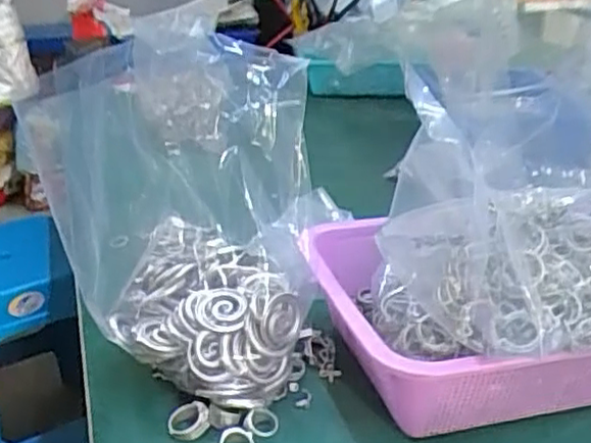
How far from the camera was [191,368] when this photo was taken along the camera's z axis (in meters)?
0.486

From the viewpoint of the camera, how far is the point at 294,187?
0.508m

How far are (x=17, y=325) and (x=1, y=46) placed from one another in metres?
1.387

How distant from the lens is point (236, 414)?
0.480 metres

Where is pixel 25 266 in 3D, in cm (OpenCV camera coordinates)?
(-46.3, 7.8, 119.7)

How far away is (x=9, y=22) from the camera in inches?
87.80

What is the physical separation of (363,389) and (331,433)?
51 millimetres

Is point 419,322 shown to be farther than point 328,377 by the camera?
No

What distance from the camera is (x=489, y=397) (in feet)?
1.508

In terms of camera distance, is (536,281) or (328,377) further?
(328,377)

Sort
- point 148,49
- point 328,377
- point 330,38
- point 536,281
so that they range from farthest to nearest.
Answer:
point 330,38, point 148,49, point 328,377, point 536,281

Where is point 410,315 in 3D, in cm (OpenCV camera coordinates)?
(8.1, 6.6, 49.0)

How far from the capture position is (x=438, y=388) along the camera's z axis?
432mm

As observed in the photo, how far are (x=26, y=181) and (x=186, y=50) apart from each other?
181.7 cm

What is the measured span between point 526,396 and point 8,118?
2262mm

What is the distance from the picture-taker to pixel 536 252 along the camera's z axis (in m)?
0.434

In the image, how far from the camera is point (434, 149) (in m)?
0.398

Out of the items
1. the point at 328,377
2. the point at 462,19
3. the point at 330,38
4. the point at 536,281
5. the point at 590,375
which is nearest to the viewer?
the point at 536,281

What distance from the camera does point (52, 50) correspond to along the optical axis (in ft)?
7.234

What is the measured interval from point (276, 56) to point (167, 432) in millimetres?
264

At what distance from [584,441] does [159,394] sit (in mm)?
303

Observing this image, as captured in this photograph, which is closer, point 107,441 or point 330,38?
point 107,441

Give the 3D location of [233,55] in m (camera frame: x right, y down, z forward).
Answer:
(-0.043, -0.114, 0.482)
